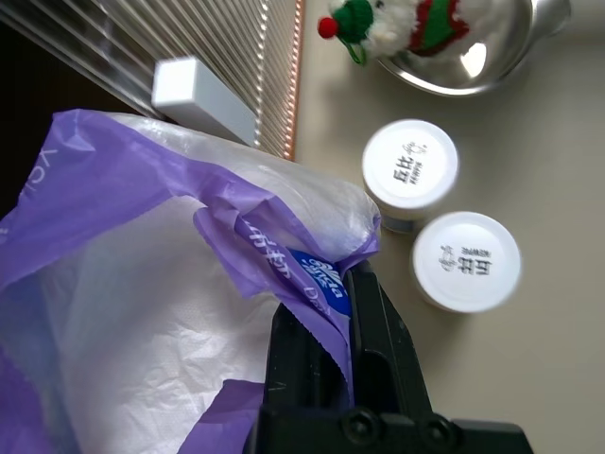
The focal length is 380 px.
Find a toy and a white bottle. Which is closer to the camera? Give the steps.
Toy: pixel (436, 28), depth ≈ 25.4 cm
White bottle: pixel (410, 158), depth ≈ 19.0 cm
Depths: 19.0 < 25.4
Closer to the camera: white bottle
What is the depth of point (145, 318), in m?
0.12
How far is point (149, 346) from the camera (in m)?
0.12
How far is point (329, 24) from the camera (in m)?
0.23
